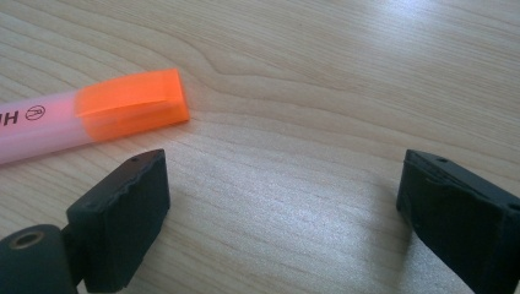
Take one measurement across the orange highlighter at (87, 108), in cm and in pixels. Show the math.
Real span ≈ 2.2 cm
Opposite edges: (83, 89), (95, 141)
Span in pixels = √((95 − 83)² + (141 − 89)²) = 53 px
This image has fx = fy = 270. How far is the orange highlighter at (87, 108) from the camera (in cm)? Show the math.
Distance = focal length × real span ÷ span in pixels = 270 × 2.2 ÷ 53 = 11.2 cm
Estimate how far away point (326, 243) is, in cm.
9.7
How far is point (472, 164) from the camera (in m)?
0.111
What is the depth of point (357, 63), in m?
0.135
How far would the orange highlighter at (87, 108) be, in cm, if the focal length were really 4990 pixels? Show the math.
Distance = focal length × real span ÷ span in pixels = 4990 × 2.2 ÷ 53 = 207.1 cm
